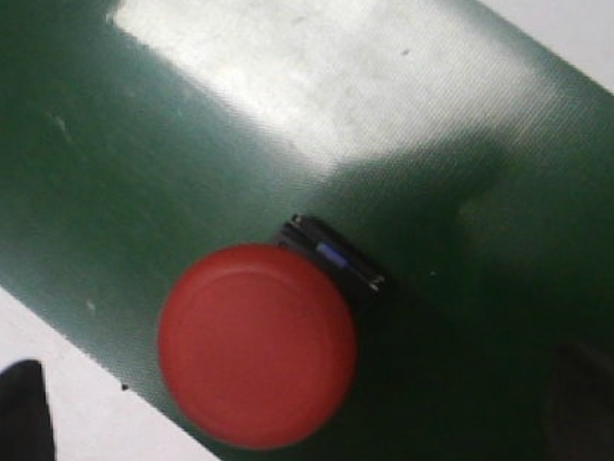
<question>Guess how far the surface at [544, 34] is from the lens. Report lengths in inches. Round it. Answer in a sentence.</question>
<answer>By my estimate, the surface at [544, 34] is 10 inches from the camera.</answer>
<question>Let me know the depth of the surface at [62, 168]. Report lengths in inches. Round it. Answer in a sentence.</question>
<answer>The surface at [62, 168] is at a depth of 9 inches.</answer>
<question>From where the camera sits, does the surface at [93, 224] lie nearer than the surface at [65, 358]? Answer yes or no.</question>
<answer>yes</answer>
<question>Relative to the surface at [404, 368], how far back does the surface at [570, 44] sit, in inches? Round it. Answer in a sentence.</question>
<answer>Compared with the surface at [404, 368], the surface at [570, 44] is farther from the lens by 2 inches.</answer>
<question>How far apart, point to point, are the surface at [448, 46] and the surface at [544, 34], in inches? Round it. Answer in a sentence.</question>
<answer>Between the surface at [448, 46] and the surface at [544, 34], the distance is 3 inches.</answer>
<question>What is the distance between the camera and the surface at [448, 46], in inches? Round it. Answer in a sentence.</question>
<answer>The camera is separated from the surface at [448, 46] by 8 inches.</answer>
